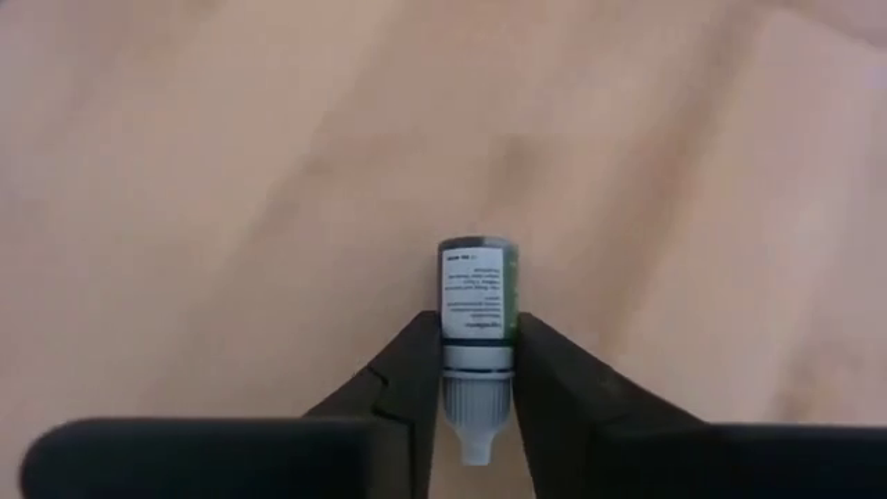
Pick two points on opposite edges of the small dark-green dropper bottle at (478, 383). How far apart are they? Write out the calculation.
Actual size ≈ 4.6 cm
Endpoints: (478, 237), (478, 465)
Apparent size = 465 - 237 = 228 px
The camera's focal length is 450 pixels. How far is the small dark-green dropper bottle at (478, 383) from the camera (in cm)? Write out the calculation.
Depth = focal length · actual size / apparent size = 450 · 4.6 / 228 = 9.1 cm
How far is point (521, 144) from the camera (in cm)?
12.2
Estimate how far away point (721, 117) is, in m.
0.125
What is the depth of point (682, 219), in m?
0.119
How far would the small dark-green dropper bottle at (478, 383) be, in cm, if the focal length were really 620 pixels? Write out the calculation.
Depth = focal length · actual size / apparent size = 620 · 4.6 / 228 = 12.5 cm
